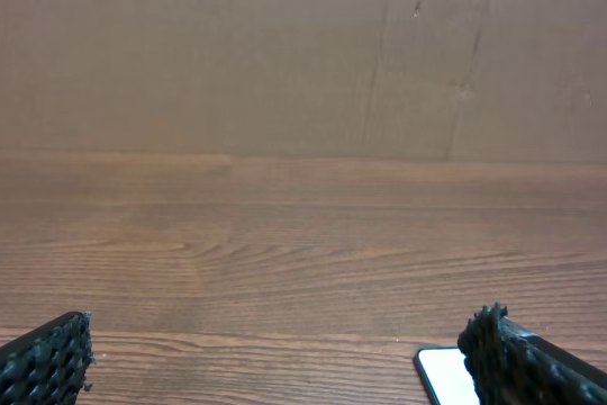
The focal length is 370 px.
Q1. From the wrist camera view, how far is the phone from the fingertips in mm?
A1. About 228 mm.

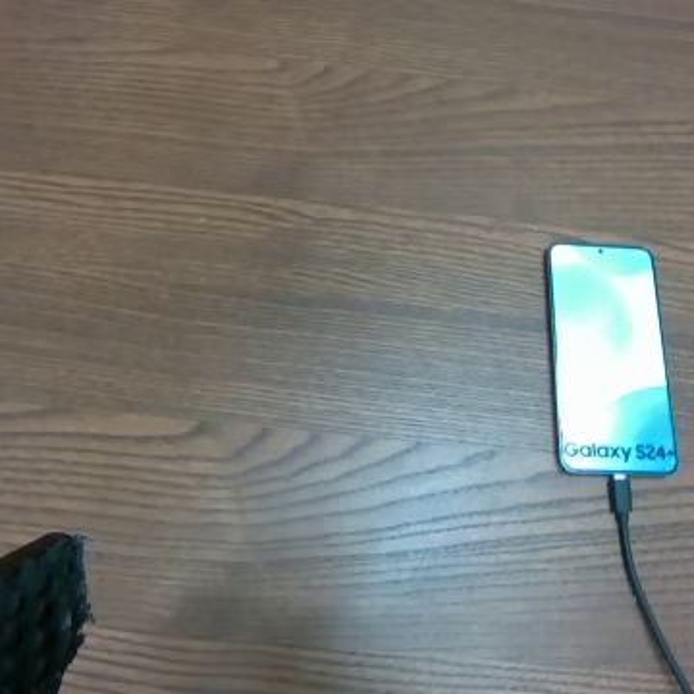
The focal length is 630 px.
Q2. From the wrist camera view, how far is the phone from the fingertips in mm?
A2. About 343 mm.

